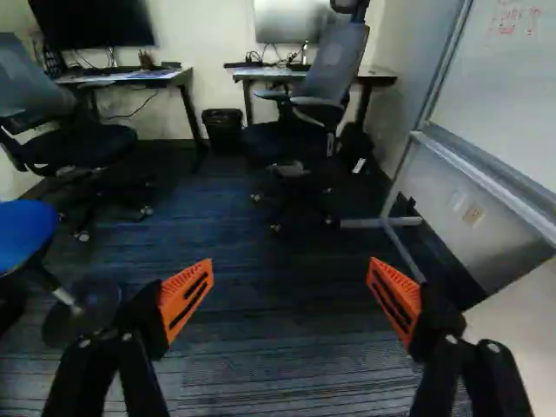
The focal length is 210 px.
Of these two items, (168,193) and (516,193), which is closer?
(516,193)

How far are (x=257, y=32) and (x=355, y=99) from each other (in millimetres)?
1098

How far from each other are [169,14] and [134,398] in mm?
2468

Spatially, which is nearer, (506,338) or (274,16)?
(506,338)

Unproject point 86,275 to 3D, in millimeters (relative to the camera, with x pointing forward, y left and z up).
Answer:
(1104, 1084, -320)

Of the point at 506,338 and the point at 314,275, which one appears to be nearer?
the point at 506,338

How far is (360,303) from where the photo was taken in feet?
3.356

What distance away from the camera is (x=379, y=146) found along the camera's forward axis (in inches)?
76.67

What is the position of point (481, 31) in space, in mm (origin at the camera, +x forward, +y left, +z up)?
(628, -628, 595)

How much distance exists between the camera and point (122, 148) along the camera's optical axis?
1215 mm

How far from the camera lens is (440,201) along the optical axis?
121.5 cm

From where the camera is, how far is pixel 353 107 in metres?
2.186

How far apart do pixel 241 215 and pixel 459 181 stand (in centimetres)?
132.0

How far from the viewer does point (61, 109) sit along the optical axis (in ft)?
3.889

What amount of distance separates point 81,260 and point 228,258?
2.809 feet

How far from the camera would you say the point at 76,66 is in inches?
70.76

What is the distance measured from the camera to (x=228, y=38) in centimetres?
176.0

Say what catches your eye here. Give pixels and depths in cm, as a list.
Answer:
- office chair (321,87): 107.5 cm
